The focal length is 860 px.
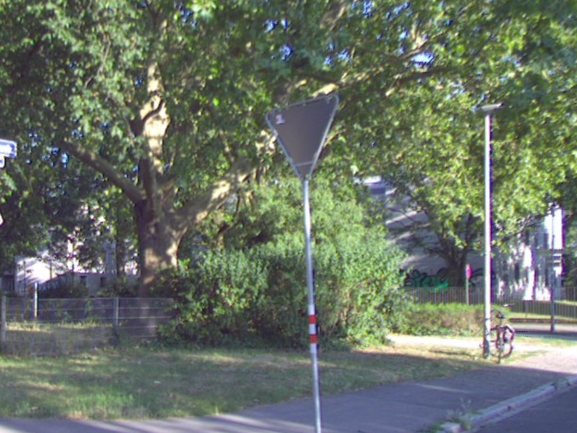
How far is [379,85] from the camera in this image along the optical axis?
59.2 feet

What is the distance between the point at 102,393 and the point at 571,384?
9519 mm

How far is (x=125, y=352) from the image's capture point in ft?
54.5

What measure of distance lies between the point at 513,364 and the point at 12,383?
454 inches

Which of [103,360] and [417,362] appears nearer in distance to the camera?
[103,360]

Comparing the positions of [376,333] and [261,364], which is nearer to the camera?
[261,364]

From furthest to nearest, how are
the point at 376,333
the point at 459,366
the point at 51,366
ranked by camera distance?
1. the point at 376,333
2. the point at 459,366
3. the point at 51,366

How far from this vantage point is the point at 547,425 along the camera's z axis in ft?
35.8

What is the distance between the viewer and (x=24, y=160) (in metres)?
13.6

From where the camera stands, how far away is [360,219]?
2264 centimetres

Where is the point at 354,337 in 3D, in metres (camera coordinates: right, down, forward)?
(1.39, 2.59, 19.59)

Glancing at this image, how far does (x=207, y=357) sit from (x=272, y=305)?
11.2ft

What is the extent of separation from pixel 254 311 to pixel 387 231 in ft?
17.9

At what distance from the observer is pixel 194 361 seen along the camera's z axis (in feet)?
48.8

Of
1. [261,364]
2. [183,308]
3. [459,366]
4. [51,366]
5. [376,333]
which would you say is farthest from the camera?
[376,333]

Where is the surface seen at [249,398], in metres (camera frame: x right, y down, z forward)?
(-0.51, 2.33, 11.39)

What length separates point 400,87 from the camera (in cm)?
1901

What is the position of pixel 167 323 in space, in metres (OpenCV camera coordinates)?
(-2.62, 2.28, 18.69)

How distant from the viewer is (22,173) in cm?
1313

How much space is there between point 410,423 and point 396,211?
46.6m

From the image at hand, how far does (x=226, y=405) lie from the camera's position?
10648 mm

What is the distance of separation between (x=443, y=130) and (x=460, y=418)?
878 inches

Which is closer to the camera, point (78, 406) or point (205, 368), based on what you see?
point (78, 406)
